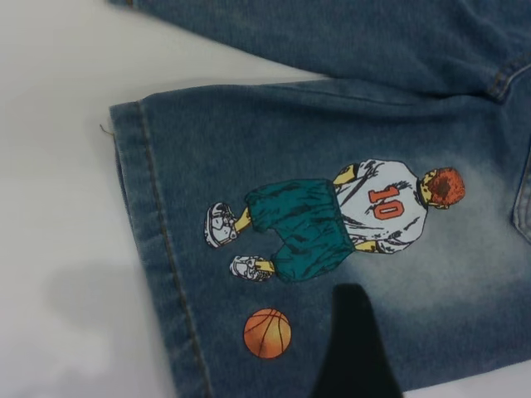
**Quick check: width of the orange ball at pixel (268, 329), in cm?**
2.4 cm

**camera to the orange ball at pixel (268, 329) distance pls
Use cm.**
Looks like 26.5 cm.

